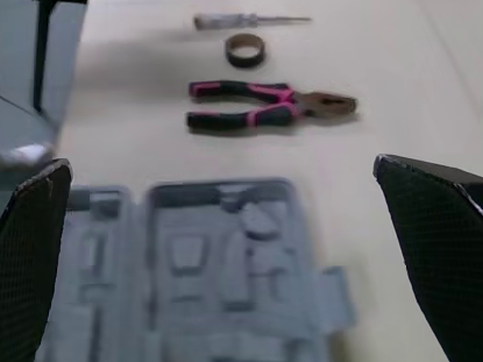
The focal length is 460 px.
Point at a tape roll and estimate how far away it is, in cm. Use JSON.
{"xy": [241, 42], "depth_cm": 48.0}
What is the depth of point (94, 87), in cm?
46.1
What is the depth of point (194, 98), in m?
0.441
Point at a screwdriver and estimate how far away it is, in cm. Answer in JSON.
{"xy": [204, 21], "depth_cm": 50.2}
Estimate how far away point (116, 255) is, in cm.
33.6
